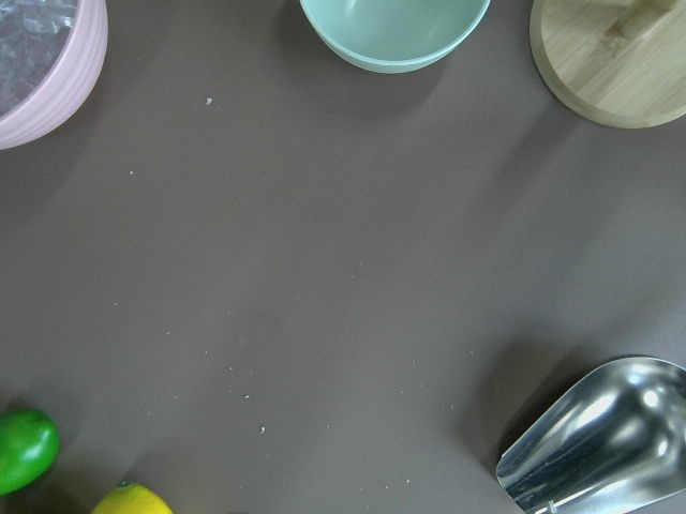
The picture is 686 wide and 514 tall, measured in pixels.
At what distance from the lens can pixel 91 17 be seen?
314 mm

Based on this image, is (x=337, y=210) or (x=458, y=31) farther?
(x=337, y=210)

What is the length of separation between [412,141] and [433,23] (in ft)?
0.288

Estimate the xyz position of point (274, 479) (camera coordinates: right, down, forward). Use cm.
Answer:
(-5.2, 16.7, 37.0)

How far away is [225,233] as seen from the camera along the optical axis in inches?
15.04

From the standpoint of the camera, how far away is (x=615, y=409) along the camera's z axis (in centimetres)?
34.5

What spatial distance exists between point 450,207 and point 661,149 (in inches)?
6.58

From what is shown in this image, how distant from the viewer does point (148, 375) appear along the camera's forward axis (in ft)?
1.237

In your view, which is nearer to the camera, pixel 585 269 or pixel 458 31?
pixel 458 31

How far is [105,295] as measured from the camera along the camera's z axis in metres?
0.382

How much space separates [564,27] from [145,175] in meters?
0.340

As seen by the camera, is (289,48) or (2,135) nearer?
(2,135)

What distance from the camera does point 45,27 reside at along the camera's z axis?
324 mm

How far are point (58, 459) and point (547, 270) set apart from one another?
0.397 meters

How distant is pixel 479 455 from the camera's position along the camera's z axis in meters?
0.367

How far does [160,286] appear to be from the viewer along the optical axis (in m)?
0.381

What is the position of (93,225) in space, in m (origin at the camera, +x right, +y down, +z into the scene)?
(-0.195, -0.023, 0.386)

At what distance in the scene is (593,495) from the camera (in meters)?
0.344

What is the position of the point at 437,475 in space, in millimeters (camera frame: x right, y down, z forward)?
(69, 163, 366)

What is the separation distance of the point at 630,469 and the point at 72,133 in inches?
19.00

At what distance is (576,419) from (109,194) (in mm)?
382
